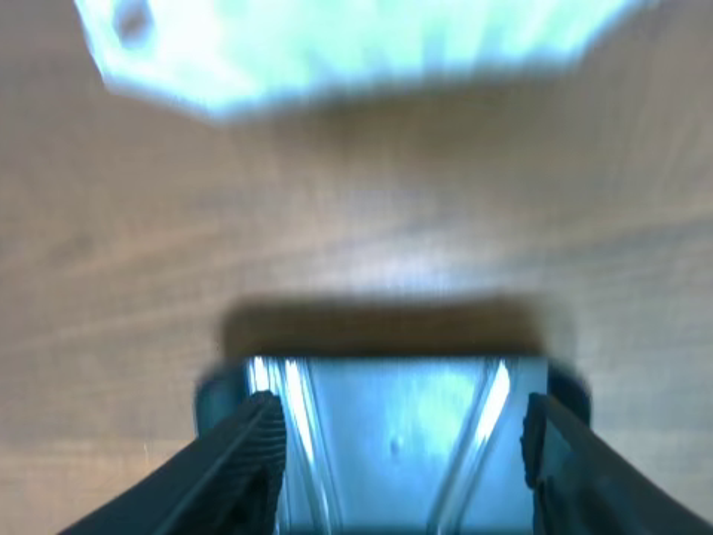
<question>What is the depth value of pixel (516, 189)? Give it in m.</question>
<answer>about 0.238 m</answer>
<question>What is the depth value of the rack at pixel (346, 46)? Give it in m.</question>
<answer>about 0.209 m</answer>
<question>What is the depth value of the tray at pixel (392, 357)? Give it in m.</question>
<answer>about 0.257 m</answer>
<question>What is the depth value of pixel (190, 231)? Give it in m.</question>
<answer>about 0.266 m</answer>
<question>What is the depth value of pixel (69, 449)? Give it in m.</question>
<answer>about 0.295 m</answer>
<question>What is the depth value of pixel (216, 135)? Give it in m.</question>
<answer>about 0.257 m</answer>
